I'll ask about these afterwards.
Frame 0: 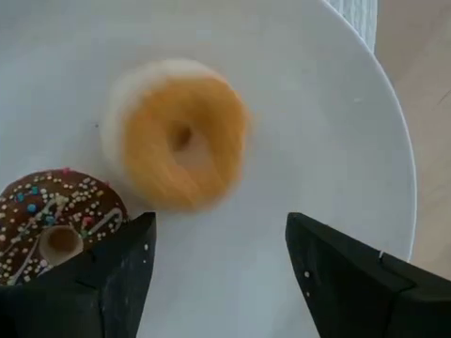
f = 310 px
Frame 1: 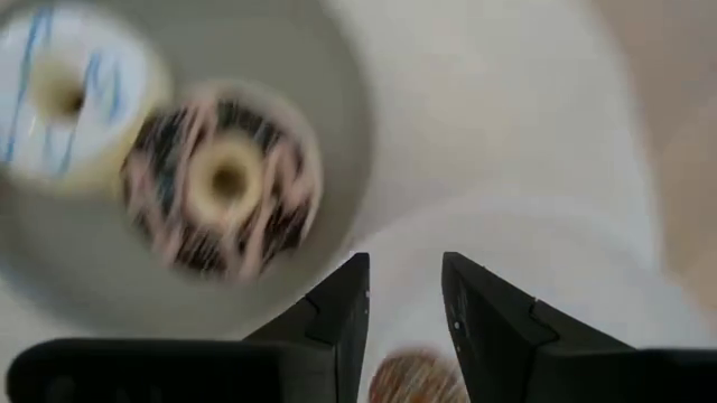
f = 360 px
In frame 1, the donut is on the left.
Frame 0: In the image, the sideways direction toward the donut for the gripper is left.
